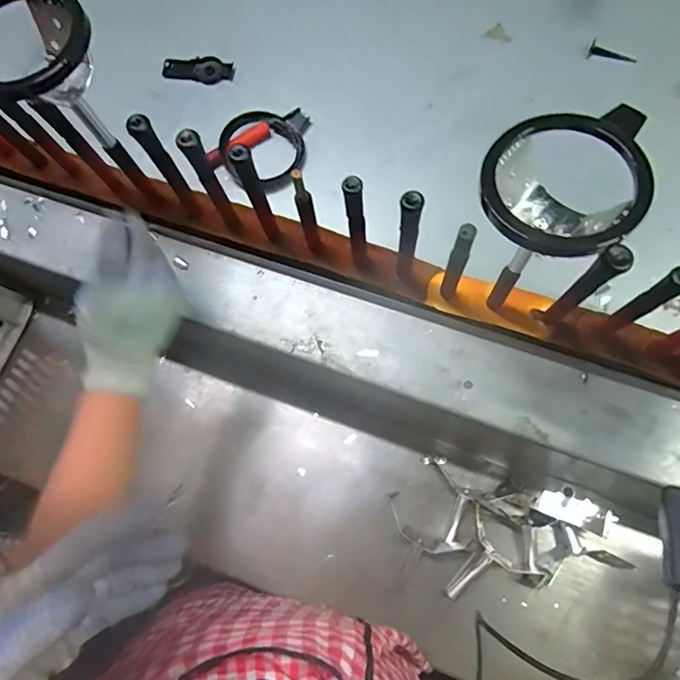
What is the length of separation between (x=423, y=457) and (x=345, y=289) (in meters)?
0.27

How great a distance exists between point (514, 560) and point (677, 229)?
1.436ft

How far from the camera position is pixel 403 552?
2.016 ft

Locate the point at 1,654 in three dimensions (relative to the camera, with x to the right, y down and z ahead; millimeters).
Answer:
(-154, 143, 217)

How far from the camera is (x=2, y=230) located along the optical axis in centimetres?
59.5

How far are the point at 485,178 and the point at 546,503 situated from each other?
449 mm

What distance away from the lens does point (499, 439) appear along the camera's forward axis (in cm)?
64.2

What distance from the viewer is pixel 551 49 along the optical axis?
2.013 feet

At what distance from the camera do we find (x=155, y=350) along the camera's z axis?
1.599 feet

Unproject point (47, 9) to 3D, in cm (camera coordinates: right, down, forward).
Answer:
(-22.7, -25.7, 37.0)

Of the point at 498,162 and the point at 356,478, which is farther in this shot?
the point at 356,478

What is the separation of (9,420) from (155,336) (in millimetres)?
429

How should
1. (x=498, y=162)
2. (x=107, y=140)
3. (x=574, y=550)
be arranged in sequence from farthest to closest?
(x=574, y=550), (x=107, y=140), (x=498, y=162)

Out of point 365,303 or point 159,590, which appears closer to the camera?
point 159,590

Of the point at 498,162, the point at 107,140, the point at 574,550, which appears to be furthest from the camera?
the point at 574,550

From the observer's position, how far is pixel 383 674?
1.378ft

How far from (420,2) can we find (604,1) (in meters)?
0.24

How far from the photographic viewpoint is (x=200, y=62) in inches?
25.02

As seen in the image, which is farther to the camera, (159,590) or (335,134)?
(335,134)

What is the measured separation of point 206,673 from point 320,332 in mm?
319

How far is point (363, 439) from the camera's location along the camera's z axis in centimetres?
66.7

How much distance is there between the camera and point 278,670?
361mm

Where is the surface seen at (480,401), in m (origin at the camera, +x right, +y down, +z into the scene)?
(0.146, 0.064, 0.496)
